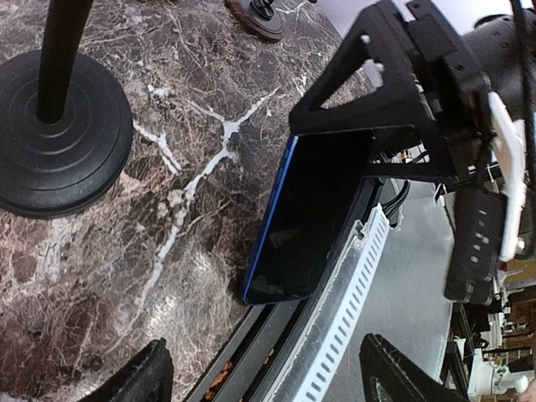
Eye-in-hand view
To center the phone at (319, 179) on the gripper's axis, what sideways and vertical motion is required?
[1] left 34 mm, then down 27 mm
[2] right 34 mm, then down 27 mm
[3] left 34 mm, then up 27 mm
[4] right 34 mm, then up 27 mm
[4] right 34 mm, then up 27 mm
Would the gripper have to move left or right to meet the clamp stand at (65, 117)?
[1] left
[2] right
[1] left
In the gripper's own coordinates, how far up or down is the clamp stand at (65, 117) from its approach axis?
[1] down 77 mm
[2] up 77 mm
[2] up 77 mm
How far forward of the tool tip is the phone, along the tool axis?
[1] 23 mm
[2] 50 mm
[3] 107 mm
[3] 107 mm
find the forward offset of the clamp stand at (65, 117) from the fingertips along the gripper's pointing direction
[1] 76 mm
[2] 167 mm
[1] 76 mm
